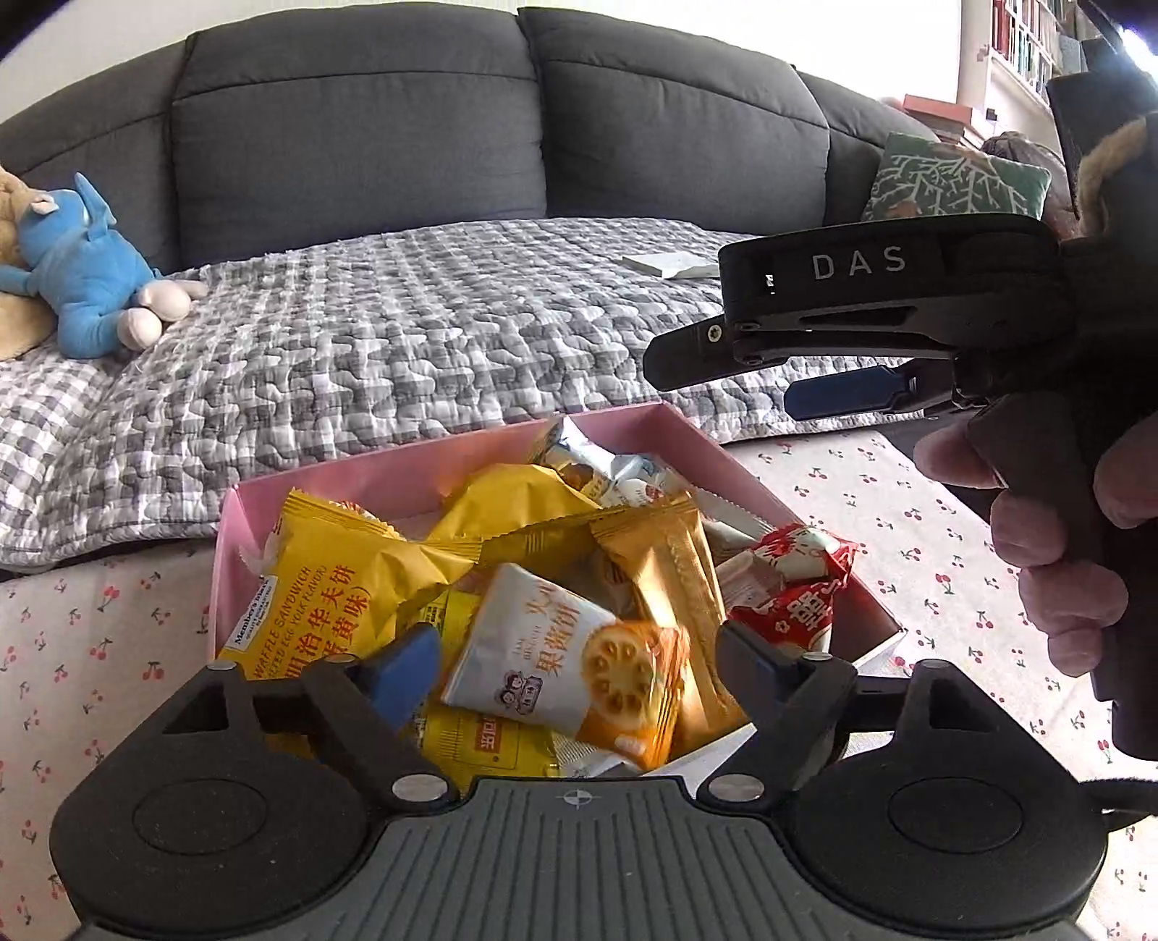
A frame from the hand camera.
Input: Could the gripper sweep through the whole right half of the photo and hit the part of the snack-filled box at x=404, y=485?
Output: no
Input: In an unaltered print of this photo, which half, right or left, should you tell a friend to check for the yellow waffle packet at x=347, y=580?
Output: left
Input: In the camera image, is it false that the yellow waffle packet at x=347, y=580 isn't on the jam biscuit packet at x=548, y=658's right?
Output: no
